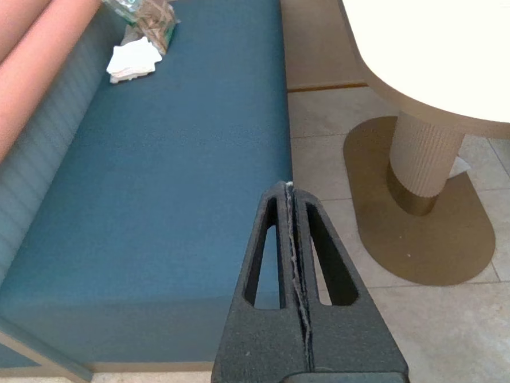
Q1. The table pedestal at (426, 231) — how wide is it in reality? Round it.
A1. 16 inches

